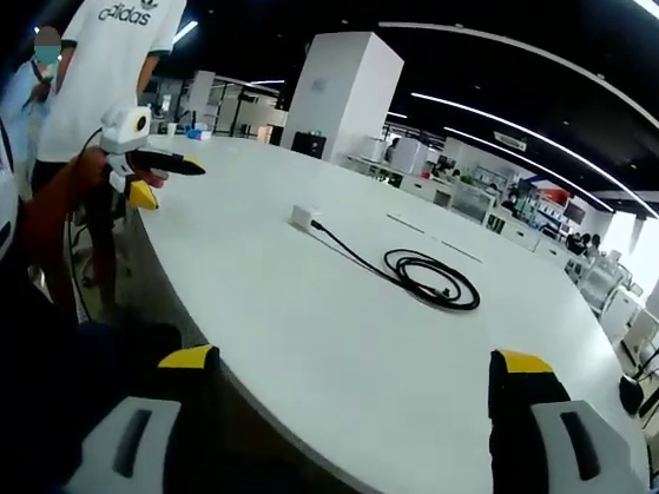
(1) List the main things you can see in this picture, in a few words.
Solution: White table, black cable, white adapter, people, gripper, pillar, ceiling lights
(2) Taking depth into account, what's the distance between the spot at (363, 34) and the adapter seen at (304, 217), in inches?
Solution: I'd say 136.3 in.
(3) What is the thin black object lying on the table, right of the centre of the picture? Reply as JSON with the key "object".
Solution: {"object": "cable"}
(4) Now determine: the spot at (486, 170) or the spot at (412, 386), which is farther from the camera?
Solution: I'd go with the spot at (486, 170).
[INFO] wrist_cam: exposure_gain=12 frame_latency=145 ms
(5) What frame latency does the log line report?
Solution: The log line reports a frame latency of 145 ms.
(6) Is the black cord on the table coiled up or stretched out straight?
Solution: Most of the cord is coiled in loops, with one end running out to the white block.
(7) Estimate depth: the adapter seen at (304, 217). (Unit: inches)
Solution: Estimated at 17.9 in.
